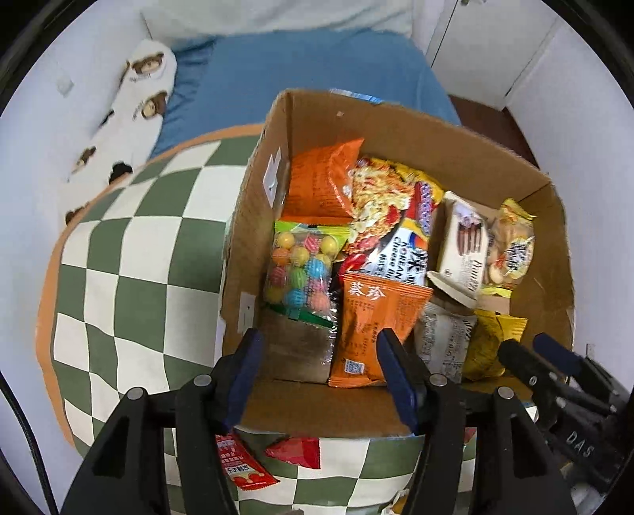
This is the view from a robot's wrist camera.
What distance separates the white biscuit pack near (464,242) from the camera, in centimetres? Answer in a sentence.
Seen from the camera, the white biscuit pack near (464,242) lies at a depth of 23.0 centimetres.
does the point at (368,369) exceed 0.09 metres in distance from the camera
yes
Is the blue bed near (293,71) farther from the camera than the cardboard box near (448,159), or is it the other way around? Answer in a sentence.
Between the blue bed near (293,71) and the cardboard box near (448,159), the greater distance from the camera belongs to the blue bed.
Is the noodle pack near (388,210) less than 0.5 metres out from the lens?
yes
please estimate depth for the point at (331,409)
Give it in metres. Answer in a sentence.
The camera sees the point at (331,409) at a depth of 0.156 metres.
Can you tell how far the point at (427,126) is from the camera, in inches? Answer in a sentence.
Seen from the camera, the point at (427,126) lies at a depth of 7.1 inches.
